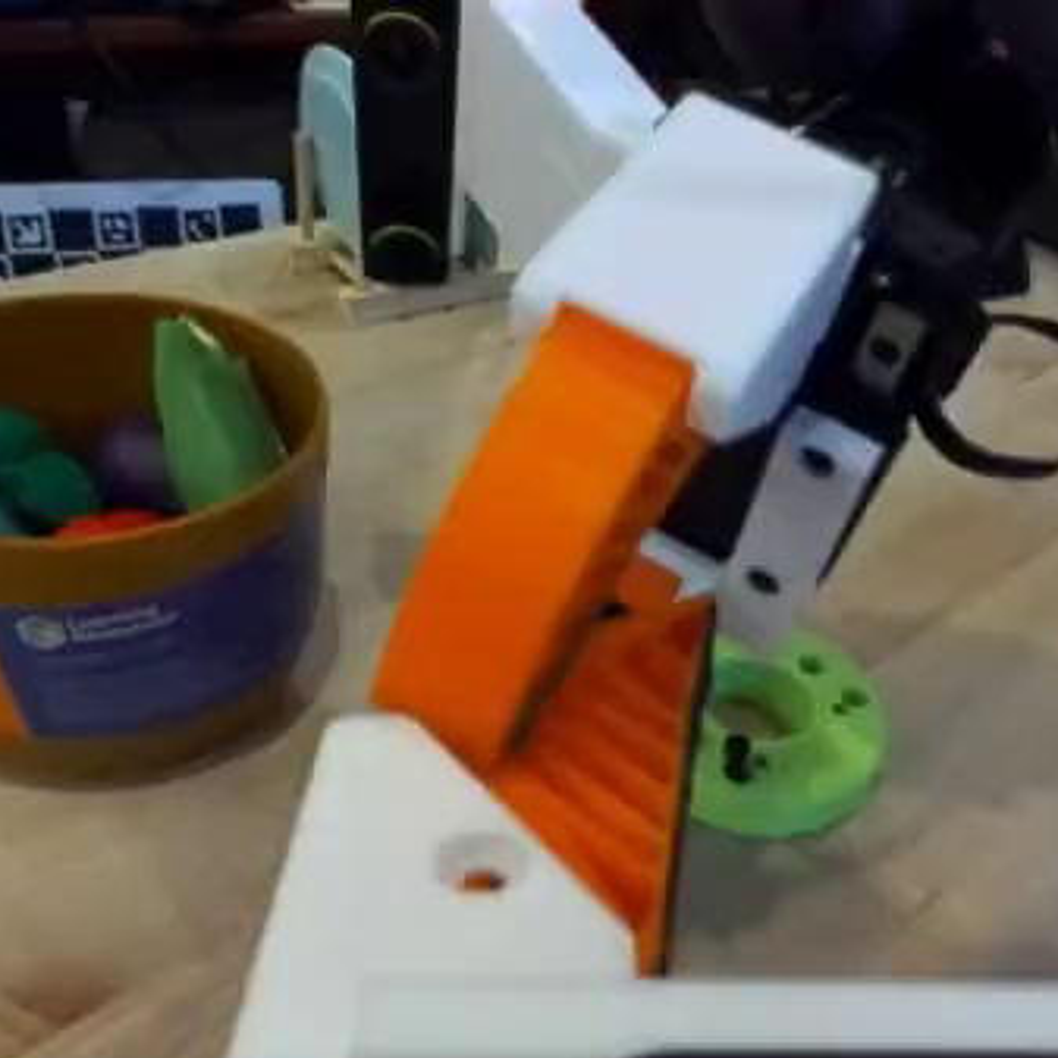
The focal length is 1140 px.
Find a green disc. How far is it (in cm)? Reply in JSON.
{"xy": [789, 748], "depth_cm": 36.7}
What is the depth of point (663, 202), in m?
0.145
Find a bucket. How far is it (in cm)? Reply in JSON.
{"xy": [92, 654], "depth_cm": 30.3}
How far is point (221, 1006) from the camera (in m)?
0.294
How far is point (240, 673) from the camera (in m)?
0.334
